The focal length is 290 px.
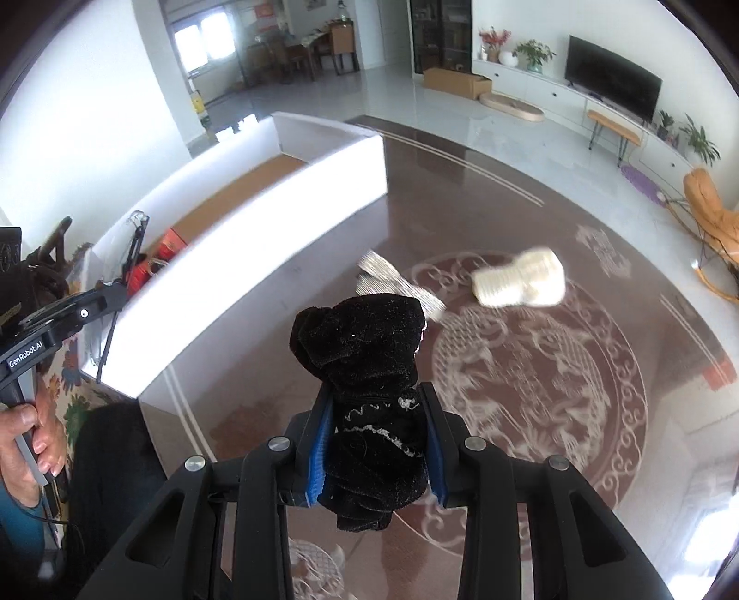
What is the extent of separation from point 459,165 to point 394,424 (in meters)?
0.503

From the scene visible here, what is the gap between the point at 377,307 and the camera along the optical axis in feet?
0.340

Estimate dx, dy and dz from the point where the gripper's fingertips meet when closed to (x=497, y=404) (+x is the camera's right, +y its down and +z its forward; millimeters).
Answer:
(118, 48, 117)

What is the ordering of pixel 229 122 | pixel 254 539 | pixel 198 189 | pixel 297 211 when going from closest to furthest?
1. pixel 254 539
2. pixel 297 211
3. pixel 198 189
4. pixel 229 122

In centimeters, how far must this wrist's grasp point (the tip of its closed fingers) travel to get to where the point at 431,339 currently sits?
17.0

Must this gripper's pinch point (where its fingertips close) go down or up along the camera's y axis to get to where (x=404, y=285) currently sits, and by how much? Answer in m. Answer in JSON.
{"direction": "up", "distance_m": 0.066}

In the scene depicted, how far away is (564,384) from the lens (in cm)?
24.4

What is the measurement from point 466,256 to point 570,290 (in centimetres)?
14.6

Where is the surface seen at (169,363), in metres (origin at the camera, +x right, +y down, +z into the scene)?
(-0.276, 0.063, 0.310)

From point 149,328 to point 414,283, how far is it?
1.063 ft

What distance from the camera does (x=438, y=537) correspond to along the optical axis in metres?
0.190

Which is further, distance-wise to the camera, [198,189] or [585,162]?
[585,162]

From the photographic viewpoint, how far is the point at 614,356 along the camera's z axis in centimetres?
24.8

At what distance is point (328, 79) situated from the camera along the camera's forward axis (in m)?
2.923

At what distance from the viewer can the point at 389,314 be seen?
0.103 meters

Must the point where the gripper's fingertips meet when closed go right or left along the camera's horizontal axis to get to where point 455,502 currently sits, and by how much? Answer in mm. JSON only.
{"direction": "right", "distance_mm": 22}

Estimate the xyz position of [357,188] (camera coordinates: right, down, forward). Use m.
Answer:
(-0.024, -0.186, 0.381)

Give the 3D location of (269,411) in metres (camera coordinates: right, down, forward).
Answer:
(-0.107, 0.097, 0.268)

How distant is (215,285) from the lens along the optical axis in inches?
12.39

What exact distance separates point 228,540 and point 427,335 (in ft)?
0.978

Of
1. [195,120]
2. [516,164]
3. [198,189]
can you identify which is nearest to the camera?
[198,189]

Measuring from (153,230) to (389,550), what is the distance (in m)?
0.621

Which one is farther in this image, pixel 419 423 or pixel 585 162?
pixel 585 162

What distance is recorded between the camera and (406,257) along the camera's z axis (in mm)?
349

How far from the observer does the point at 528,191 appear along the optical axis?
0.404 m

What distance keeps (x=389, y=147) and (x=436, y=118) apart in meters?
1.833

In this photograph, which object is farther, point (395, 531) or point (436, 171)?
point (436, 171)
